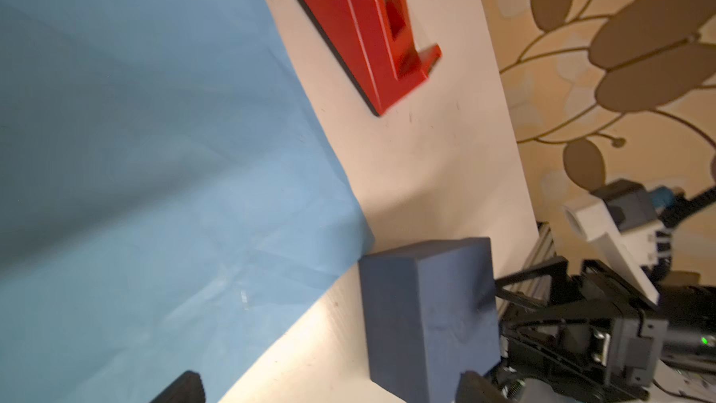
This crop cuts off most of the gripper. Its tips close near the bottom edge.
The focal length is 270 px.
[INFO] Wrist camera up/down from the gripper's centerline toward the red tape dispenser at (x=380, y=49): up
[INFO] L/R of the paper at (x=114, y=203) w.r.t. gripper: left
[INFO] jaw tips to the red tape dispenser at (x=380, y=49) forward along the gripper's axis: 23 cm
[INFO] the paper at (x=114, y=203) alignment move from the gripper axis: left: 13 cm, up: 3 cm
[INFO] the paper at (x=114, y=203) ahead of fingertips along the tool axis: 9 cm
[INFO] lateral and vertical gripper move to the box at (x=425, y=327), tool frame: right: 8 cm, down: 9 cm
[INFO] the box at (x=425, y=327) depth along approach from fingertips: 11 cm
